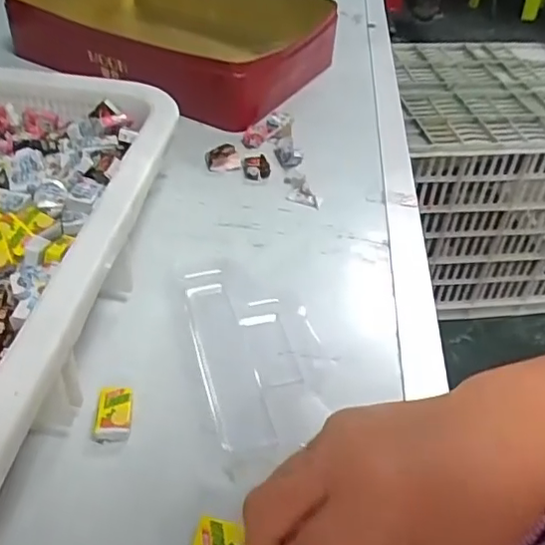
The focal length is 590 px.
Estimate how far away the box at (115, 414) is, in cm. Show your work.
Endpoints: (116, 387), (109, 441)
Physical size ~ 2.8 cm
Size in pixels = sqrt((116 - 109)**2 + (441 - 387)**2) = 54 px
Depth = focal length * physical size / size in pixels = 590 * 2.8 / 54 = 30.6 cm
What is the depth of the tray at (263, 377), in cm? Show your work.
Endpoints: (224, 262), (274, 461)
Physical size ~ 11.6 cm
Size in pixels = sqrt((274 - 224)**2 + (461 - 262)**2) = 205 px
Depth = focal length * physical size / size in pixels = 590 * 11.6 / 205 = 33.4 cm
